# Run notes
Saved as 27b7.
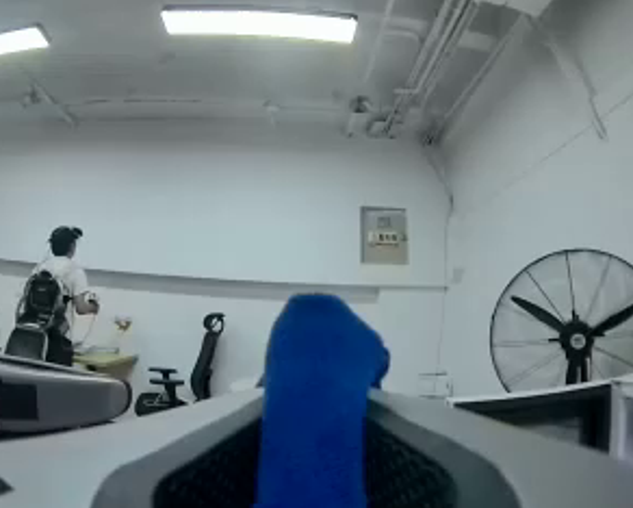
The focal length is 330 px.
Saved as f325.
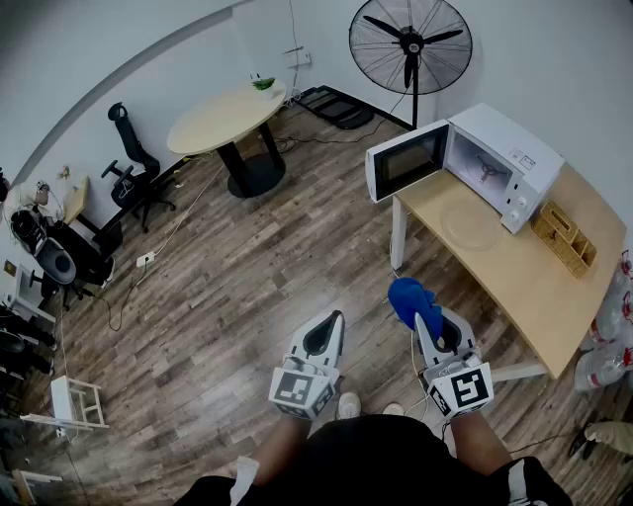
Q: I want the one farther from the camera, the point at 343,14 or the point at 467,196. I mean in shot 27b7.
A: point at 467,196
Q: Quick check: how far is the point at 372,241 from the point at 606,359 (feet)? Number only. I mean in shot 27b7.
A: 7.0
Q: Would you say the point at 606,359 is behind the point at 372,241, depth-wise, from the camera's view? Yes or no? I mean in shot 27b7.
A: No
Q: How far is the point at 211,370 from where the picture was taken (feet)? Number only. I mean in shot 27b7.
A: 8.7
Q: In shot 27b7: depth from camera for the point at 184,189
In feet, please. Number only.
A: 9.5
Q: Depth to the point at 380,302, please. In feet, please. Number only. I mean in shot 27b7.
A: 9.7
